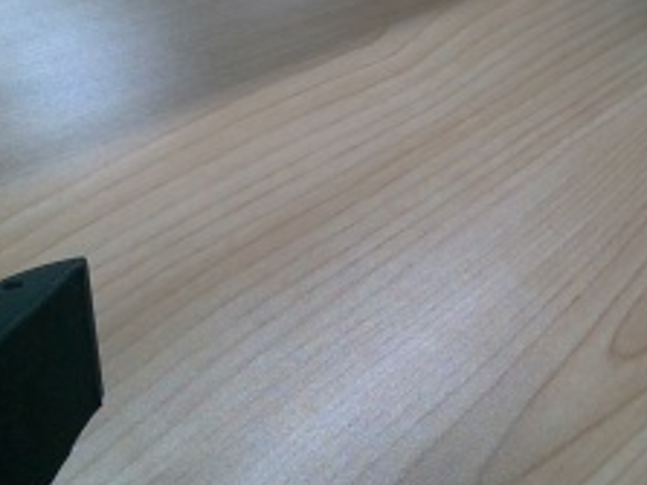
The point at (x=500, y=408) to the point at (x=468, y=393), how far in cm? Leave out the unit.
0.8
how far is the point at (x=4, y=1) from the point at (x=425, y=91) in real life
(in cm) Leave out the unit.
15.8
How far back from the lens is the point at (x=468, y=393) in cm? Leave out the unit.
14.7
In this picture, how far from the camera is the point at (x=639, y=309) in cm? Leave out the unit.
16.6
How far does the point at (x=425, y=91) lie from the point of view of this shot in cm? Leave out the unit.
21.9
Between the point at (x=227, y=193) and the point at (x=192, y=303), what's the distance in cm? Leave out the unit.
3.8
The point at (x=227, y=193) nearer to the lens than the point at (x=4, y=1)? Write 1 for yes and 0 for no.
1
